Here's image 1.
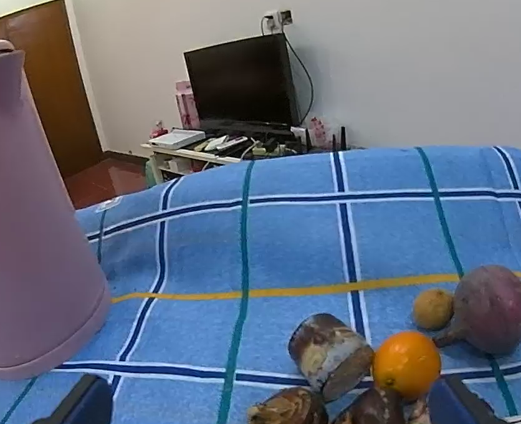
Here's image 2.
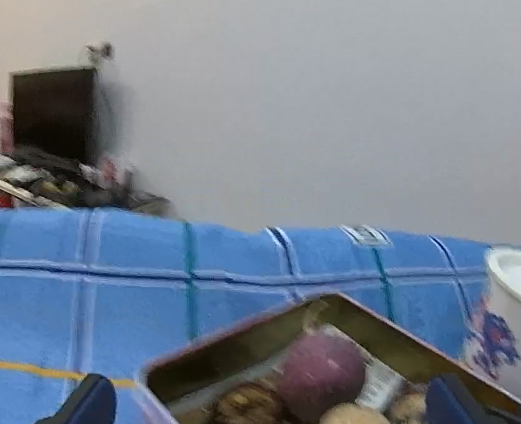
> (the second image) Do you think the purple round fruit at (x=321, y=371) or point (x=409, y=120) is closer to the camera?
the purple round fruit at (x=321, y=371)
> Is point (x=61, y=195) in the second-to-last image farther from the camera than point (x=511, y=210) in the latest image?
no
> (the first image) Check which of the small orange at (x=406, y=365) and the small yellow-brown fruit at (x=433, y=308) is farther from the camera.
the small yellow-brown fruit
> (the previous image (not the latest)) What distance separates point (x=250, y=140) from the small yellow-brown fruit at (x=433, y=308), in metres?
1.70 m
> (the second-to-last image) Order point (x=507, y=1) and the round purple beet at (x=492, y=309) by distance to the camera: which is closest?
the round purple beet at (x=492, y=309)
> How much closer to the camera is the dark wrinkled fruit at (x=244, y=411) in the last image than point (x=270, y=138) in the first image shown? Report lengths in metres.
1.59 m
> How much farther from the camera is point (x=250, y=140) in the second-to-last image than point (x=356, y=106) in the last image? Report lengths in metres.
0.73 m
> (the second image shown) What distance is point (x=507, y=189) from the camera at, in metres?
0.95 m
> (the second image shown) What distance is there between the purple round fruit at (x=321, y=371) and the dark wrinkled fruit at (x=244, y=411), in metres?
0.04 m
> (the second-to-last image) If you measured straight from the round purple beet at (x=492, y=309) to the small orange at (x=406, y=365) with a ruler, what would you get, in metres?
0.06 m
